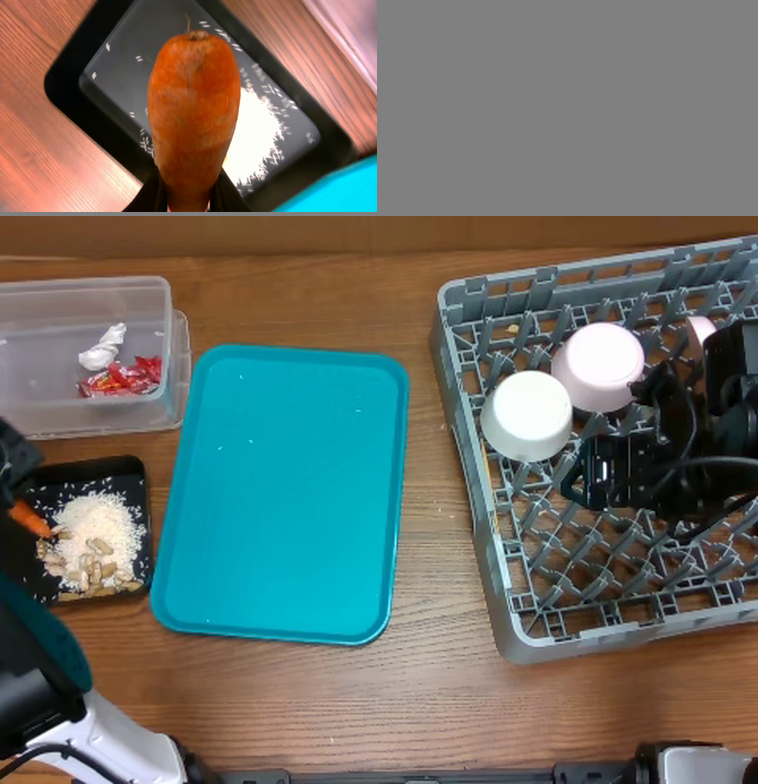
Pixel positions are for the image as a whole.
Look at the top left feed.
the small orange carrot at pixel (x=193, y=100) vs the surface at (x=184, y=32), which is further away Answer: The surface at (x=184, y=32) is farther.
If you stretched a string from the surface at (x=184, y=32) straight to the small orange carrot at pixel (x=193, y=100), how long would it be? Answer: Close to 16.1 cm.
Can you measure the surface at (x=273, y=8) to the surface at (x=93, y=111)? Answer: 22.8 cm or so.
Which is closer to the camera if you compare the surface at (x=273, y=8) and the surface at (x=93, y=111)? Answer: Pretty sure it's the surface at (x=273, y=8).
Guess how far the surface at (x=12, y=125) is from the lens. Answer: Depth: 26.3 cm.
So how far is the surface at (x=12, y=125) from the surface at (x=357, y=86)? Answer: About 42.6 cm, straight-line.
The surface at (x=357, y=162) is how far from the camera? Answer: 21.1 cm or so.
